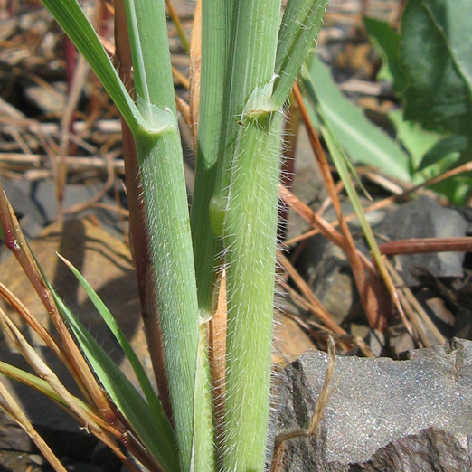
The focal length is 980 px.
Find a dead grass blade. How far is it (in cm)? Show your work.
Pixel: (360, 274)
Opposite edges: (295, 84), (383, 328)
Size in pixels = sqrt((383 - 295)^2 + (328 - 84)^2) = 259 px
Physical size ≈ 3.7 cm
Depth = focal length * physical size / size in pixels = 980 * 3.7 / 259 = 14.0 cm
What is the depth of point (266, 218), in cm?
9.5
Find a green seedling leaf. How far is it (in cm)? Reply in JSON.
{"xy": [127, 398], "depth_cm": 10.4}
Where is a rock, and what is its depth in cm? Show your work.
Pixel: (426, 227)
Opposite edges: (401, 204), (456, 276)
Size in pixels = sqrt((456 - 401)^2 + (276 - 204)^2) = 91 px
Physical size ≈ 1.4 cm
Depth = focal length * physical size / size in pixels = 980 * 1.4 / 91 = 15.1 cm
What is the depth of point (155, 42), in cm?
9.5
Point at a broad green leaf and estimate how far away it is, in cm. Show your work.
Pixel: (355, 127)
Opposite edges: (306, 70), (403, 180)
Size in pixels = sqrt((403 - 306)^2 + (180 - 70)^2) = 147 px
Physical size ≈ 2.7 cm
Depth = focal length * physical size / size in pixels = 980 * 2.7 / 147 = 18.0 cm
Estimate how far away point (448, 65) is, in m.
0.150
